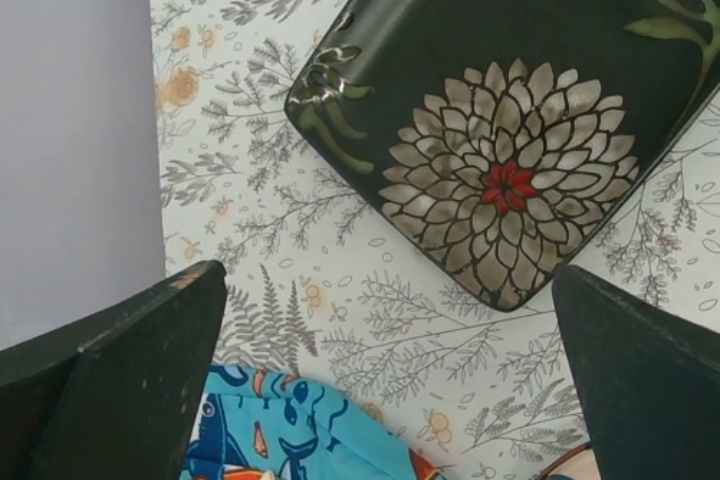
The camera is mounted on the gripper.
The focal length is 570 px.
### Should the end effector go left or right so it's aligned with the plate at [535, 38]?
Right.

